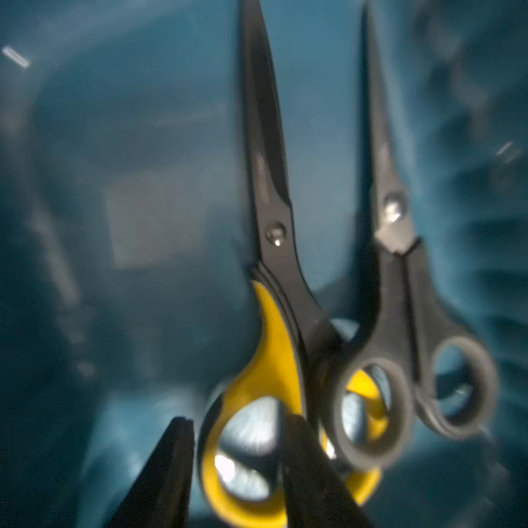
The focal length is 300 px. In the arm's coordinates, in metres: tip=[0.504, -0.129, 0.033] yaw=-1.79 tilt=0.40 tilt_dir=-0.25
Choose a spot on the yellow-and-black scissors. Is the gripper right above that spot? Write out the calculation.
Yellow-and-black scissors: at (272, 237)
Spot straight below the gripper: (233, 422)
Offset right in the picture ≈ 0.014 m
Offset up in the picture ≈ 0.058 m
Picture right, in the arm's axes = (cos(yaw), sin(yaw)) = (cos(-1.79), sin(-1.79)) = (-0.217, -0.976)
Picture up, in the arm's axes = (-sin(yaw), cos(yaw)) = (0.976, -0.217)
Move = offset right × picture right + offset up × picture up = 0.014 × (-0.217, -0.976) + 0.058 × (0.976, -0.217) = (0.054, -0.026) m
Goal = tip + move = (0.504, -0.129) + (0.054, -0.026) = (0.558, -0.155) m
Distance to move = √(0.054² + (-0.026)²) = 0.060 m
Lined up (within 0.02 m)? 0.060 ≥ 0.02, so no
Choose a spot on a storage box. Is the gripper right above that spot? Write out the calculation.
Storage box: at (132, 137)
Spot straight below the gripper: (233, 422)
Offset right in the picture ≈ -0.033 m
Offset up in the picture ≈ 0.089 m
Picture right, in the arm's axes = (cos(yaw), sin(yaw)) = (cos(-1.79), sin(-1.79)) = (-0.217, -0.976)
Picture up, in the arm's axes = (-sin(yaw), cos(yaw)) = (0.976, -0.217)
Move = offset right × picture right + offset up × picture up = -0.033 × (-0.217, -0.976) + 0.089 × (0.976, -0.217) = (0.094, 0.013) m
Goal = tip + move = (0.504, -0.129) + (0.094, 0.013) = (0.598, -0.116) m
Distance to move = √(0.094² + 0.013²) = 0.095 m
Lined up (within 0.02 m)? 0.095 ≥ 0.02, so no
